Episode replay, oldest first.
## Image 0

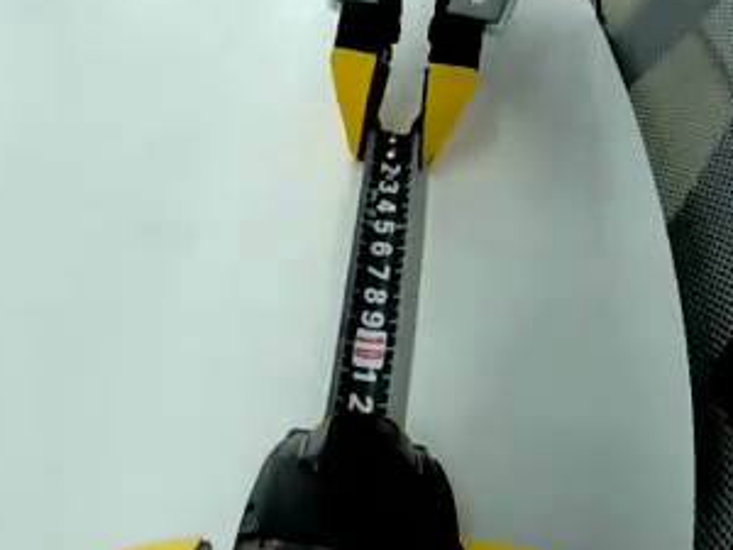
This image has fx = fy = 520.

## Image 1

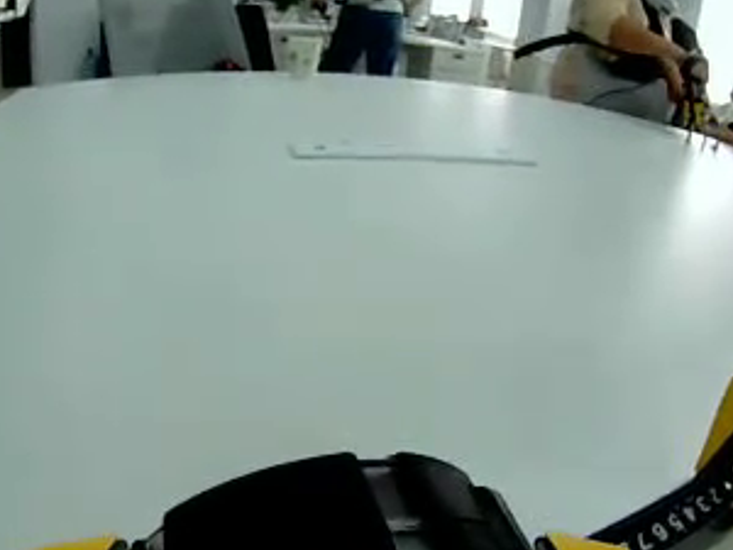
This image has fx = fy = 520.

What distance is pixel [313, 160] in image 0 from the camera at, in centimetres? 23.9
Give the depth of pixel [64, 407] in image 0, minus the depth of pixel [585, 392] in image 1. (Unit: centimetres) -7.3
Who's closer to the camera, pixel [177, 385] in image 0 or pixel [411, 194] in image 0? pixel [177, 385] in image 0
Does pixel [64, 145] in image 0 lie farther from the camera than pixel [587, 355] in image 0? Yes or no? yes
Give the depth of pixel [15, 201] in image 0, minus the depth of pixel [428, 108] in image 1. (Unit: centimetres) -62.5
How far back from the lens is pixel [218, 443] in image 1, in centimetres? 19.4
